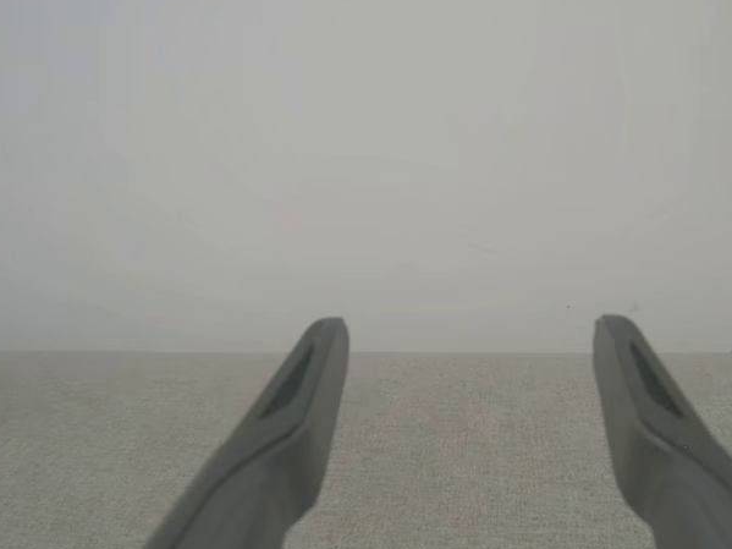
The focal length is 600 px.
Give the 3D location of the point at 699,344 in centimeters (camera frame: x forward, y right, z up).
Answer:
(58.7, 34.2, -7.4)

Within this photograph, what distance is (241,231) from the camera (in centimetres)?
61.2

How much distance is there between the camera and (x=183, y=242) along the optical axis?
2.051 feet

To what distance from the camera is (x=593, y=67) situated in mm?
492

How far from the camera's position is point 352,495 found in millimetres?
331

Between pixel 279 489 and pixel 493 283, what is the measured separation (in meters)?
0.530

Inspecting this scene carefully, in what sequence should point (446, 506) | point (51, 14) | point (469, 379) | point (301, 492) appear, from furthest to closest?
point (51, 14), point (469, 379), point (446, 506), point (301, 492)

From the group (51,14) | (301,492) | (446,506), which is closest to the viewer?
(301,492)

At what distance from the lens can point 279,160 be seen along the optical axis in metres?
0.573

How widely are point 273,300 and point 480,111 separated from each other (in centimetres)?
28.3

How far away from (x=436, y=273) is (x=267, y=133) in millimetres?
208

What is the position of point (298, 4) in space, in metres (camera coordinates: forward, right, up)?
(0.509, -0.057, 0.229)

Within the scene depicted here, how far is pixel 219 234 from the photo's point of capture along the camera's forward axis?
0.616 metres

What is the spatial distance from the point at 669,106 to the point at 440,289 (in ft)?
0.903

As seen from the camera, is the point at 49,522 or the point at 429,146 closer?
the point at 49,522

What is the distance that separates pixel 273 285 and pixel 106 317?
18.2 cm

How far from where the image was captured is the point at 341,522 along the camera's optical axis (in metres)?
0.317

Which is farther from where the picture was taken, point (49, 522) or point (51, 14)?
point (51, 14)

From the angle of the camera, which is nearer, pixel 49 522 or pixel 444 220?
pixel 49 522

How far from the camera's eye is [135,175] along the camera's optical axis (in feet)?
1.969

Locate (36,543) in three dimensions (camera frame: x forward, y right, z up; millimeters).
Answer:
(333, -163, -133)

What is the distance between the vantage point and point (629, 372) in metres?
0.088

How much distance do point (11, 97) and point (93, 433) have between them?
34.4cm
